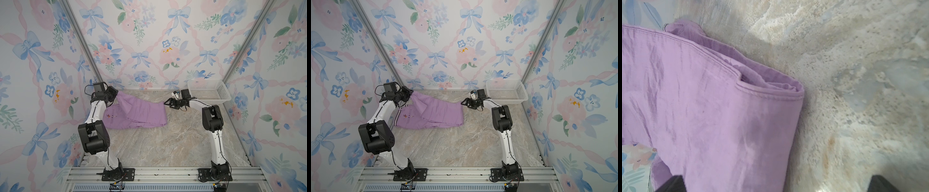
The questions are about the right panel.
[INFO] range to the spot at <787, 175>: 15 cm
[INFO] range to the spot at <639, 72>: 28 cm
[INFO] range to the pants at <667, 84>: 26 cm
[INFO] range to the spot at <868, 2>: 10 cm
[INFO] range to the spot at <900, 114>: 9 cm
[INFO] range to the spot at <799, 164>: 14 cm
